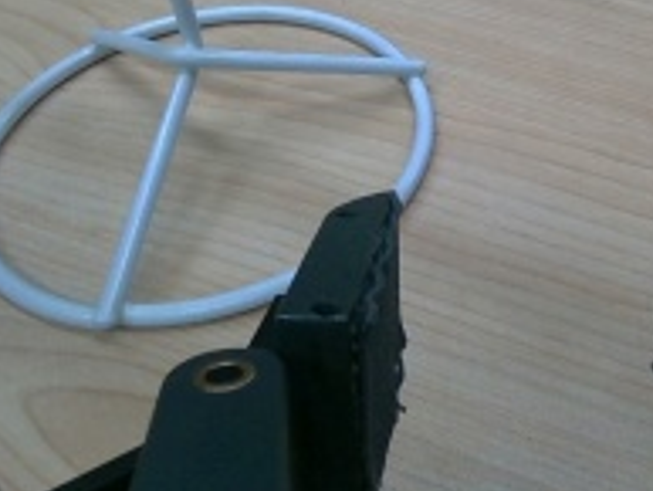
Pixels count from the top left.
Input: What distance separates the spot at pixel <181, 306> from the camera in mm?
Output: 187 mm
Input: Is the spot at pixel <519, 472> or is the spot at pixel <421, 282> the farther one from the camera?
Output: the spot at pixel <421, 282>
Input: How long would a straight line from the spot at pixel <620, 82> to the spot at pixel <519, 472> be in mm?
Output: 133 mm
